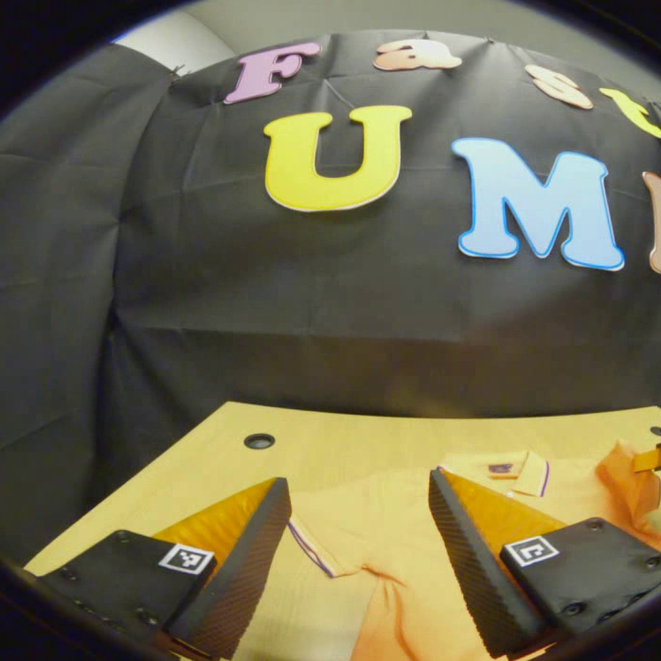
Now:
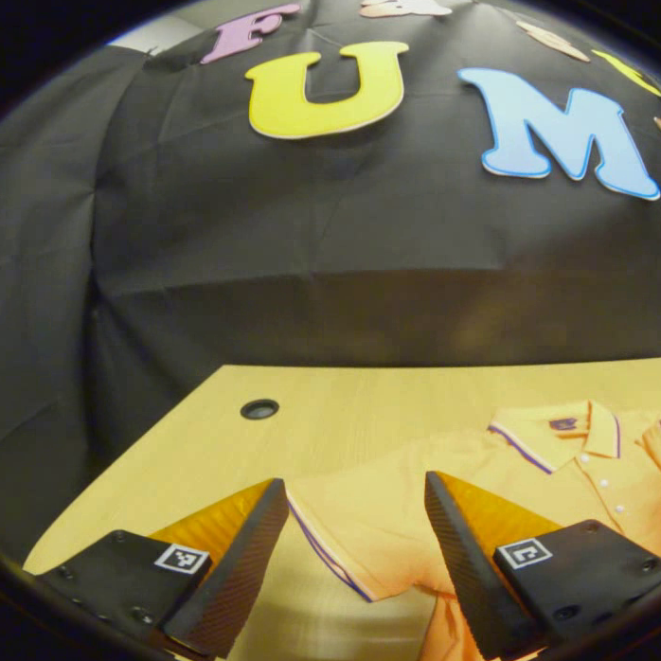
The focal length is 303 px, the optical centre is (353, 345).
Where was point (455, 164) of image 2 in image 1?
[437, 241]
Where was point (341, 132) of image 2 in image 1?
[342, 209]
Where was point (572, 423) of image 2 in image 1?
[508, 468]
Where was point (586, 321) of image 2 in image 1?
[539, 381]
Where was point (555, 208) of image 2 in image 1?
[518, 285]
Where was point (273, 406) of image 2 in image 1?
[270, 440]
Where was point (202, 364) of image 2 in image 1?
[209, 398]
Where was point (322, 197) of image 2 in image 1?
[322, 270]
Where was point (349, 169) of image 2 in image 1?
[347, 246]
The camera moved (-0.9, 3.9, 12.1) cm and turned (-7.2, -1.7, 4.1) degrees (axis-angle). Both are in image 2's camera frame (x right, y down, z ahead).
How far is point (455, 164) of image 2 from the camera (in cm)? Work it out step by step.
In image 1: (437, 241)
Lens distortion: too large to triangulate
Depth ≈ 41.0 cm
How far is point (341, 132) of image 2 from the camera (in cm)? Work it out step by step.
In image 1: (342, 209)
Lens distortion: too large to triangulate
Depth ≈ 41.4 cm
